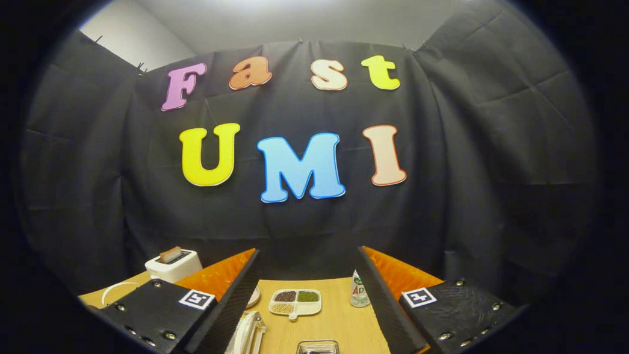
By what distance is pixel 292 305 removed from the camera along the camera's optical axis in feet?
1.499

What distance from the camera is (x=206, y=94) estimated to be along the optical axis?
29.19 inches

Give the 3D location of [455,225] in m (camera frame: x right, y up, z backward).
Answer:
(0.612, -0.244, -0.670)

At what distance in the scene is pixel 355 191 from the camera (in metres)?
0.773

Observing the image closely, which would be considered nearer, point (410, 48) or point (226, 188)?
point (226, 188)

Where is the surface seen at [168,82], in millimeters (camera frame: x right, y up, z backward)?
(-773, 572, -710)

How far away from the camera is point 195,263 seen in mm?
534

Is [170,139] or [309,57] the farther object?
[309,57]

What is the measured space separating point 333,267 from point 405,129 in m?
0.754

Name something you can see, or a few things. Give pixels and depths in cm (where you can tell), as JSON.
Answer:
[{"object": "wooden table", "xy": [336, 321]}, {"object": "bottle", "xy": [360, 289]}, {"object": "toaster", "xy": [173, 265], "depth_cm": 42.3}, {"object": "dish rack", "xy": [253, 342]}, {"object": "divided snack dish", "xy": [295, 302], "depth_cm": 47.5}]

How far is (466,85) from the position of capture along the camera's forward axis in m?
0.585

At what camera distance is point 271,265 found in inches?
29.31

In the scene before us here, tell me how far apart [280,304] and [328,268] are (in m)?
0.335

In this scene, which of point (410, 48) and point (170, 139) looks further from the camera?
point (410, 48)

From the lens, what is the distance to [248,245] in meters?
0.743

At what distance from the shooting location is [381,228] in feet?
2.525

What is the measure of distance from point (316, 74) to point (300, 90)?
0.410ft

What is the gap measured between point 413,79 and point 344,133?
1.750 ft
